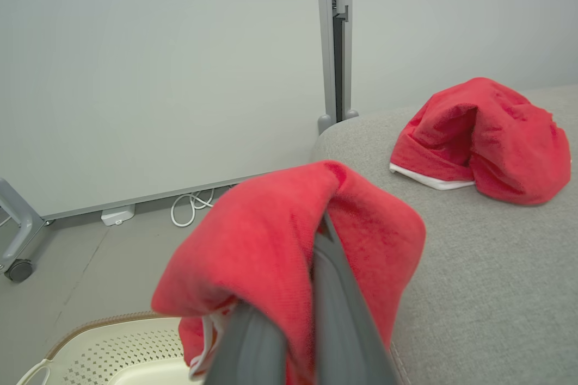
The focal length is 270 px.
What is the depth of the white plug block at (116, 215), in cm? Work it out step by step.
Physical size ≈ 9.9 cm
Opposite edges: (102, 219), (134, 212)
Apparent size = √((134 - 102)² + (219 - 212)²) = 33 px
Distance = focal length × physical size / apparent size = 270 × 9.9 / 33 = 81.0 cm
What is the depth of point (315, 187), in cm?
8.4
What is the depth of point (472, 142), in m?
0.277
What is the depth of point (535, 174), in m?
0.238
